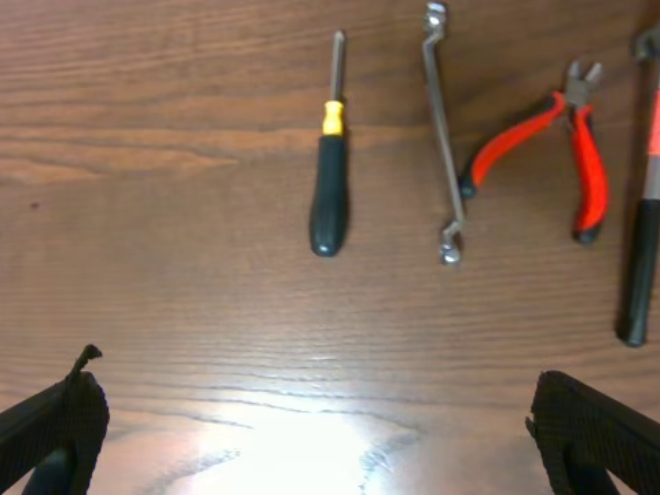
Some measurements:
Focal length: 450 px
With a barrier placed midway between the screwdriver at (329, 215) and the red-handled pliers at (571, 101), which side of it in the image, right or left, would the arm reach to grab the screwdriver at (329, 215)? left
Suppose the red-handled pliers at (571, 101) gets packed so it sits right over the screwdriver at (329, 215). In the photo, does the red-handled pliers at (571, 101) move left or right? left
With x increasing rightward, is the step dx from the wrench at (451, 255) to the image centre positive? no
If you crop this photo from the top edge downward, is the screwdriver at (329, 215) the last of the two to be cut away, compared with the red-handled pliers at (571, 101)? yes
